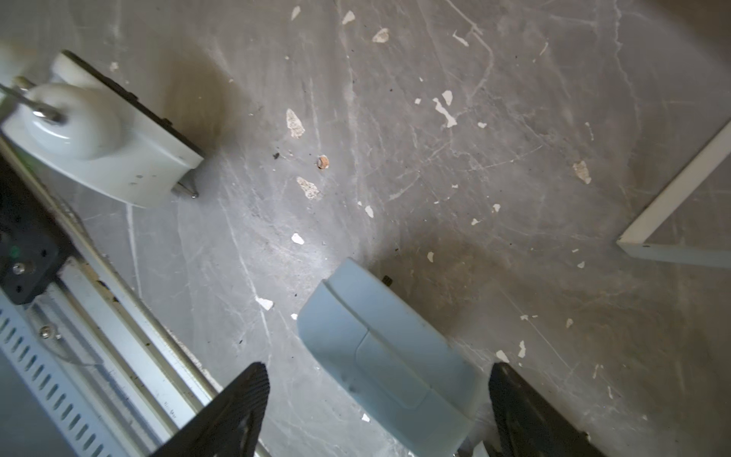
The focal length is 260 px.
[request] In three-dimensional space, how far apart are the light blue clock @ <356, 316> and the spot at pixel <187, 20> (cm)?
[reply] 27.3
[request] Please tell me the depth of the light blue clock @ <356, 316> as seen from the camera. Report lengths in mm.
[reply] 99
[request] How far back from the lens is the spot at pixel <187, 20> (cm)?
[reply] 21.6
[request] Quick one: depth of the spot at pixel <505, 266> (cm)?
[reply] 17.9
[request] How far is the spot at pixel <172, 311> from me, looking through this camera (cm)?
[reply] 21.6
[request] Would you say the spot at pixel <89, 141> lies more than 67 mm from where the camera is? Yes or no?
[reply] Yes
